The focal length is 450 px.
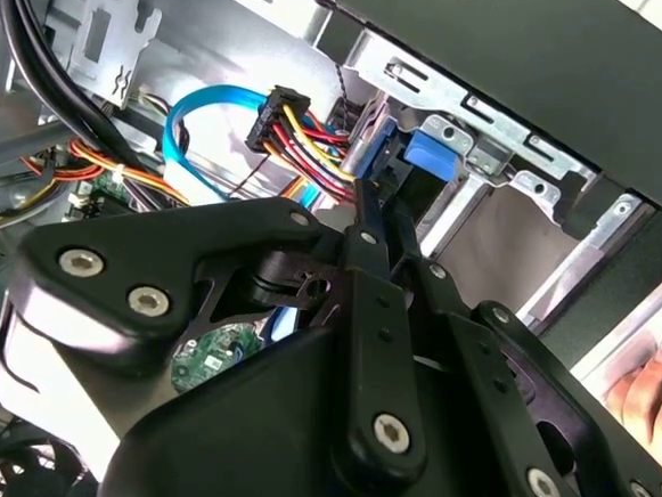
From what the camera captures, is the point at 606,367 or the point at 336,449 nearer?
the point at 336,449

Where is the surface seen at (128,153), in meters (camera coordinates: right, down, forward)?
(-0.102, -0.048, 0.228)

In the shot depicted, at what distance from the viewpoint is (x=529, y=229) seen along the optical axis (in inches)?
8.57

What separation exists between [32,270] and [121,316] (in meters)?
0.01

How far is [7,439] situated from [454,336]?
1.276 feet

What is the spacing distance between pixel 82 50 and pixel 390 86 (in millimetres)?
193

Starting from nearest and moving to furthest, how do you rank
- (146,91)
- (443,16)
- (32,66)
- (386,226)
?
1. (443,16)
2. (386,226)
3. (32,66)
4. (146,91)

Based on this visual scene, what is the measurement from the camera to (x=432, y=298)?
0.11 meters

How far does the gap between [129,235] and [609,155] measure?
4.98 inches

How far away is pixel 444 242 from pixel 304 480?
282mm

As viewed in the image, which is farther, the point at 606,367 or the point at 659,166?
the point at 606,367

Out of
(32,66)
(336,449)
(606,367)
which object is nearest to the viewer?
(336,449)

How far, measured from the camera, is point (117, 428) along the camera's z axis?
2.50 inches

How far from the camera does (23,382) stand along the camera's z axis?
7.8cm

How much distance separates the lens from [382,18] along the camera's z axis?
11.7 centimetres

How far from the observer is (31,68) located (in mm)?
178

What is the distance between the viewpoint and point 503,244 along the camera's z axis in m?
0.24

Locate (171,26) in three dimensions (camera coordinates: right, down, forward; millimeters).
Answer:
(-101, -140, 283)

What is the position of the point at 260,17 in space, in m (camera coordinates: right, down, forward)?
(-0.044, -0.143, 0.276)

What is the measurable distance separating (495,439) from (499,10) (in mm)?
102

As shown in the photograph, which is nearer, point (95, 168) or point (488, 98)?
point (488, 98)

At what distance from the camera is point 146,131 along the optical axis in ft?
1.03

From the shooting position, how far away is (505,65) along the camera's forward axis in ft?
0.39
